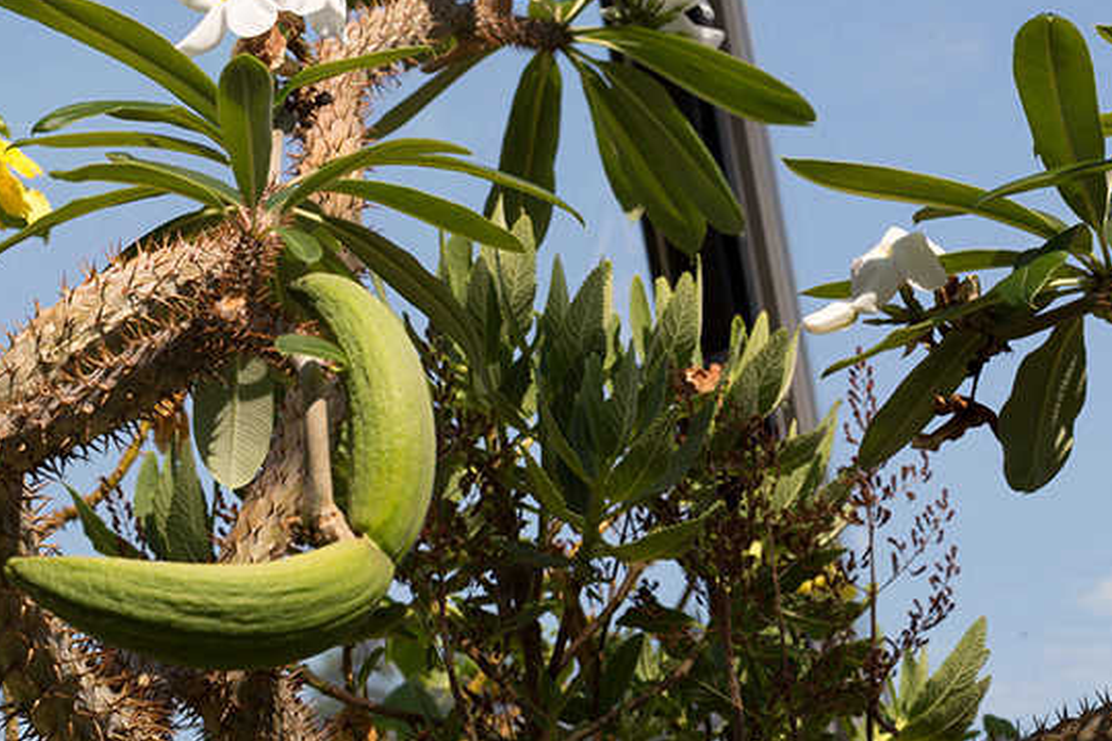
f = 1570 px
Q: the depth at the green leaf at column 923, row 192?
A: ~63.2 centimetres
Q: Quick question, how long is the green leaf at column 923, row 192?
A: ~11.4 centimetres
